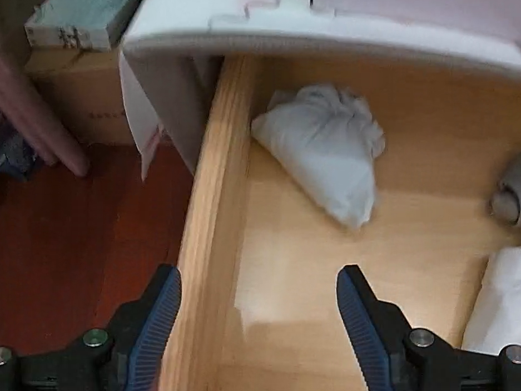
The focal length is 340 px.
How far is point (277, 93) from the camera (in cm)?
26.7
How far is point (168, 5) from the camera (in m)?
0.152
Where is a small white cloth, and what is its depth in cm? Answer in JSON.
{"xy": [326, 137], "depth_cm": 22.6}
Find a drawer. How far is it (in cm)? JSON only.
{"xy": [261, 375], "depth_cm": 20.2}
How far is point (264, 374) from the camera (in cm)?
20.2
